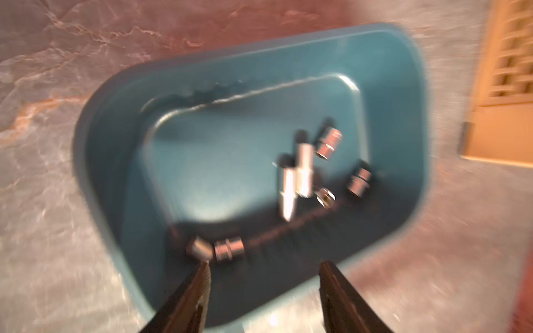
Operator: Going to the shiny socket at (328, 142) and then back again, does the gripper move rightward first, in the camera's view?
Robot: yes
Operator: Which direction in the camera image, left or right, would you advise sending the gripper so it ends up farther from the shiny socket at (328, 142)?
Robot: left
